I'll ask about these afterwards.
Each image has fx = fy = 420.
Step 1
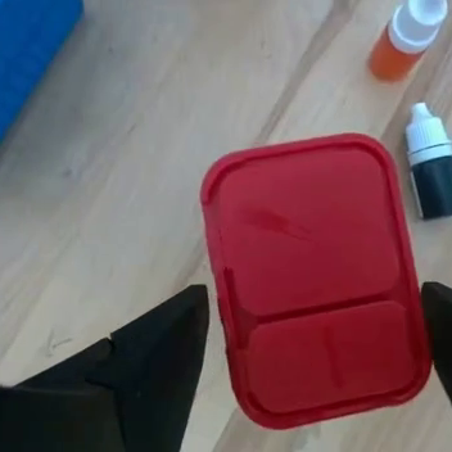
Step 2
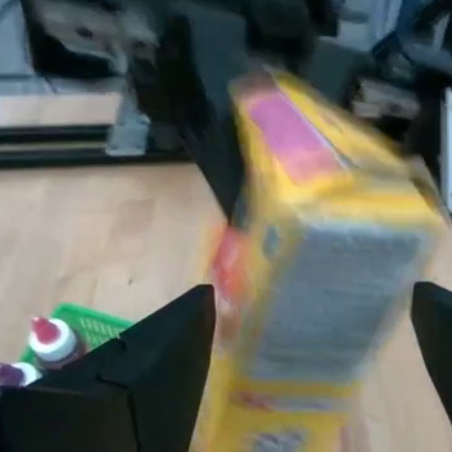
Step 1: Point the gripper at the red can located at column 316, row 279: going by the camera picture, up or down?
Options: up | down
up

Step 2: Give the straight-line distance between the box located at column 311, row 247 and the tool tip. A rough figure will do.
1 inch

